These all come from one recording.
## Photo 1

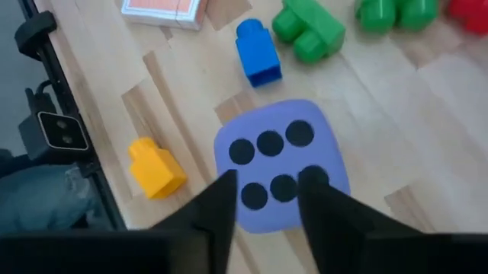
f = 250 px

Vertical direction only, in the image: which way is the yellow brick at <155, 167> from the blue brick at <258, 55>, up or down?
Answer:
Down
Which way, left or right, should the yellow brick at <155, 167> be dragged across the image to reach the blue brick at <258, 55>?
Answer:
Right
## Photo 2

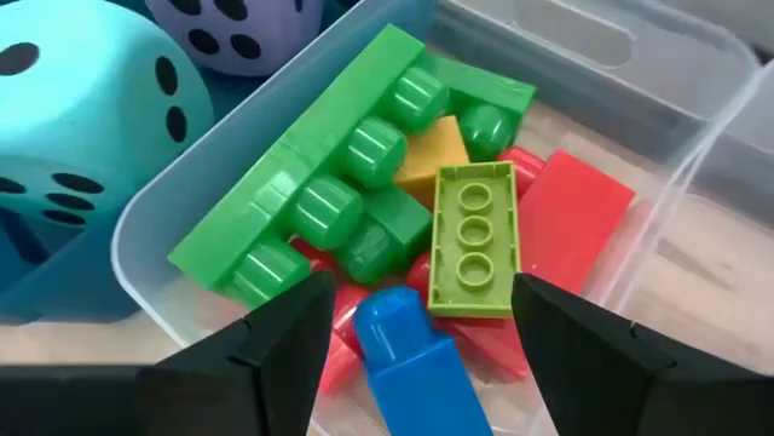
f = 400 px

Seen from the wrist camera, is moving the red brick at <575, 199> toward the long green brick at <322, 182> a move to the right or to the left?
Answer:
Left
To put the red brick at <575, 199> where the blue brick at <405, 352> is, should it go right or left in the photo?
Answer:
Left
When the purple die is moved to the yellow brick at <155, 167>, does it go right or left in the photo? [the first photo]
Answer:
Left
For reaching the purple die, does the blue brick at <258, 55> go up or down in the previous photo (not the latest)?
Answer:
Down
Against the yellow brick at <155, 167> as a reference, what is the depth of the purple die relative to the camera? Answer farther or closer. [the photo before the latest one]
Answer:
Closer
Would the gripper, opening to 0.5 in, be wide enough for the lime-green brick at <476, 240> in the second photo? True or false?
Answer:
False
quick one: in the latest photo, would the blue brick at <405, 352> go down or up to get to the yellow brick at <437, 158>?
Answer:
Up
